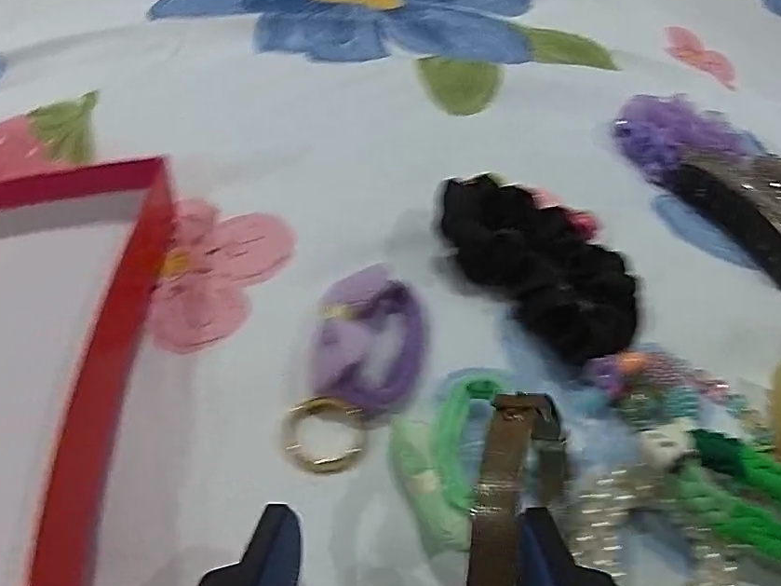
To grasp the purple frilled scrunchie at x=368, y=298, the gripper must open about 35 mm.
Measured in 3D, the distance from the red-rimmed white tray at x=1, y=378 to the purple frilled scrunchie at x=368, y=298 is 135 mm.
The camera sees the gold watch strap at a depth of 144 mm.
